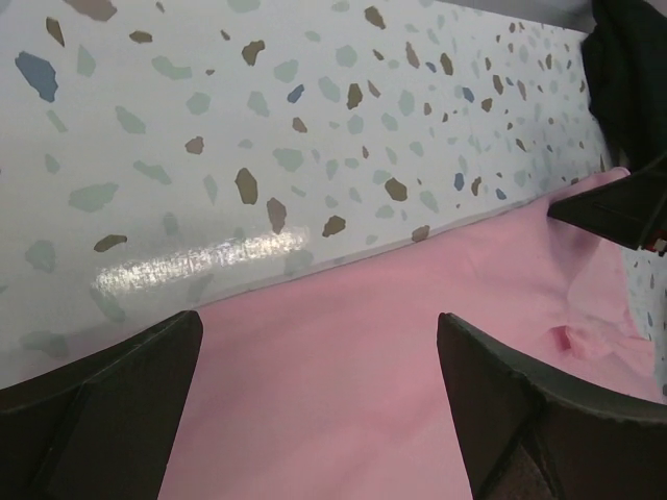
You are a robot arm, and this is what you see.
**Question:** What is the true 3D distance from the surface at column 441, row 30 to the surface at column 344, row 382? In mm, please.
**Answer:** 291

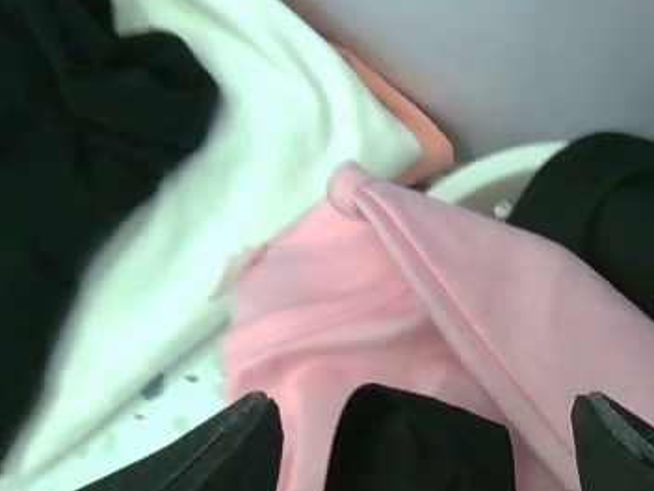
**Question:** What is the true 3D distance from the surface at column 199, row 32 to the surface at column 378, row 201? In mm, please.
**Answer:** 182

